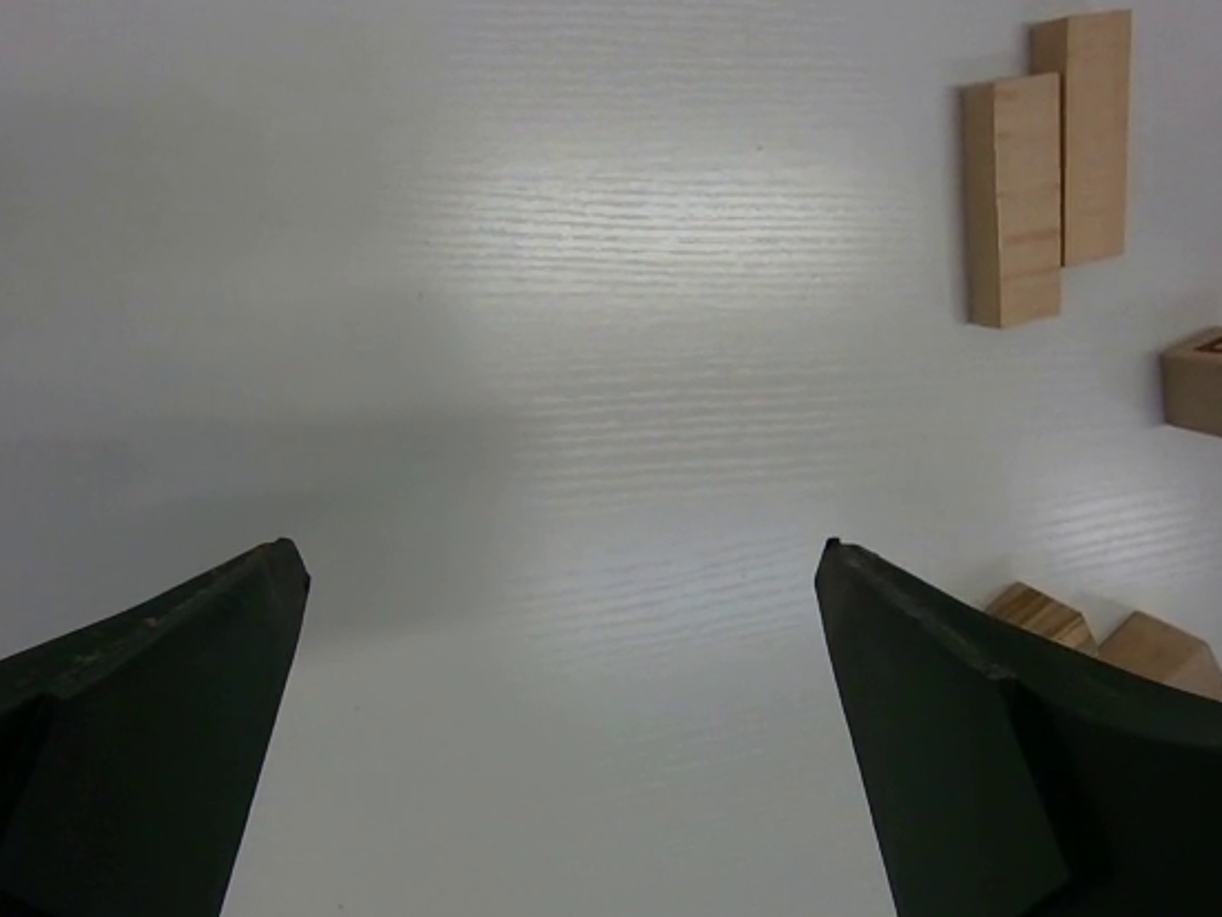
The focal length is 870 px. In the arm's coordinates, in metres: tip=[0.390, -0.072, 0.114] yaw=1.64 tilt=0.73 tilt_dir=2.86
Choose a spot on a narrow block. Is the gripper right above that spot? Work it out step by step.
Narrow block: at (1012, 114)
Spot straight below the gripper: (464, 451)
Error right in the image ≈ 0.167 m
Error up in the image ≈ 0.096 m
Image right, in the arm's axes = (cos(yaw), sin(yaw)) = (cos(1.64), sin(1.64)) = (-0.069, 0.998)
Image up, in the arm's axes = (-sin(yaw), cos(yaw)) = (-0.998, -0.069)
Move = error right × image right + error up × image up = 0.167 × (-0.069, 0.998) + 0.096 × (-0.998, -0.069) = (-0.107, 0.160) m
Target = tip + move = (0.390, -0.072) + (-0.107, 0.160) = (0.283, 0.088) m
Distance to move = √((-0.107)² + 0.160²) = 0.192 m
Lined up (within 0.02 m)? 0.192 ≥ 0.02, so no
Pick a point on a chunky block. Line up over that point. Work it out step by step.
Chunky block: at (1085, 47)
Spot straight below the gripper: (464, 451)
Error right in the image ≈ 0.190 m
Error up in the image ≈ 0.115 m
Image right, in the arm's axes = (cos(yaw), sin(yaw)) = (cos(1.64), sin(1.64)) = (-0.069, 0.998)
Image up, in the arm's axes = (-sin(yaw), cos(yaw)) = (-0.998, -0.069)
Move = error right × image right + error up × image up = 0.190 × (-0.069, 0.998) + 0.115 × (-0.998, -0.069) = (-0.128, 0.182) m
Target = tip + move = (0.390, -0.072) + (-0.128, 0.182) = (0.262, 0.110) m
Distance to move = √((-0.128)² + 0.182²) = 0.223 m
Already lined up (within 0.02 m)? 0.223 ≥ 0.02, so no
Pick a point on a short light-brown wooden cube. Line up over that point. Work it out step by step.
Short light-brown wooden cube: at (1145, 645)
Spot straight below the gripper: (464, 451)
Error right in the image ≈ 0.257 m
Error up in the image ≈ -0.092 m
Image right, in the arm's axes = (cos(yaw), sin(yaw)) = (cos(1.64), sin(1.64)) = (-0.069, 0.998)
Image up, in the arm's axes = (-sin(yaw), cos(yaw)) = (-0.998, -0.069)
Move = error right × image right + error up × image up = 0.257 × (-0.069, 0.998) + (-0.092) × (-0.998, -0.069) = (0.074, 0.263) m
Target = tip + move = (0.390, -0.072) + (0.074, 0.263) = (0.464, 0.191) m
Distance to move = √(0.074² + 0.263²) = 0.273 m
Already lined up (within 0.02 m)? 0.273 ≥ 0.02, so no
